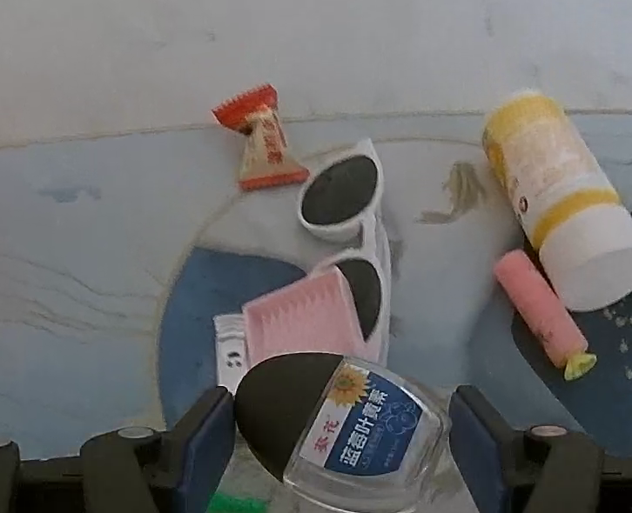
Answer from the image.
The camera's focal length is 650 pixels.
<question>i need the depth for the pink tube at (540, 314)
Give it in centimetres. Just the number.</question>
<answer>25</answer>
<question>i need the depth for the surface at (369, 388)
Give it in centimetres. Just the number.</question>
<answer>16</answer>
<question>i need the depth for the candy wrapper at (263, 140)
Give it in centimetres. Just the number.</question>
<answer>31</answer>
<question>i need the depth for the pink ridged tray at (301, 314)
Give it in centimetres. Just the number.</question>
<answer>24</answer>
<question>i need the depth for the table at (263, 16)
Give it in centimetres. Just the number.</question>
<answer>42</answer>
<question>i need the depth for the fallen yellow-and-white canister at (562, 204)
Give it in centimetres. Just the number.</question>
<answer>26</answer>
